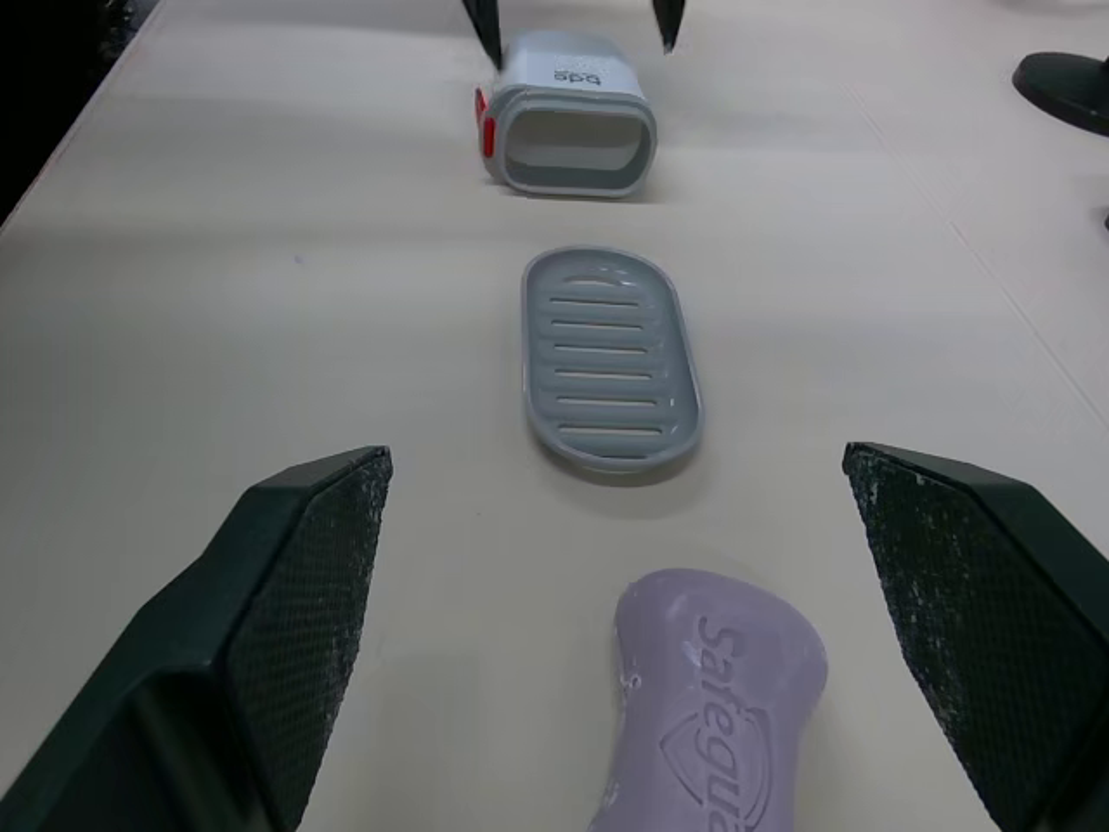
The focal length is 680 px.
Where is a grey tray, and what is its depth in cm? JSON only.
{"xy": [610, 377], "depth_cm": 21.3}
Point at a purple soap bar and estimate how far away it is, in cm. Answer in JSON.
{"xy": [721, 663], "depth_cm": 13.9}
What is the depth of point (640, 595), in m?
0.152
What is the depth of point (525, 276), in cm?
23.7
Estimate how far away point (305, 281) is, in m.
0.237
